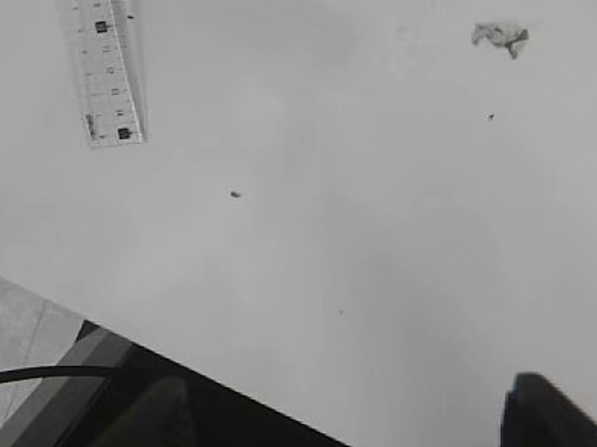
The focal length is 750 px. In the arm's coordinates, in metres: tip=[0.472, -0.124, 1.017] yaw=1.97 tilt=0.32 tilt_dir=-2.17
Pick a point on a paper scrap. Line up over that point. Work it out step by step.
Paper scrap: at (499, 39)
Where the gripper would land: (420, 215)
Offset right in the picture ≈ 0.034 m
Offset up in the picture ≈ 0.078 m
Picture right, in the arm's axes = (cos(yaw), sin(yaw)) = (cos(1.97), sin(1.97)) = (-0.389, 0.921)
Picture up, in the arm's axes = (-sin(yaw), cos(yaw)) = (-0.921, -0.389)
Move = offset right × picture right + offset up × picture up = 0.034 × (-0.389, 0.921) + 0.078 × (-0.921, -0.389) = (-0.085, 0.001) m
Target = tip + move = (0.472, -0.124) + (-0.085, 0.001) = (0.387, -0.123) m
Distance to move = √((-0.085)² + 0.001²) = 0.085 m
Already lined up (within 0.02 m)? 0.085 ≥ 0.02, so no
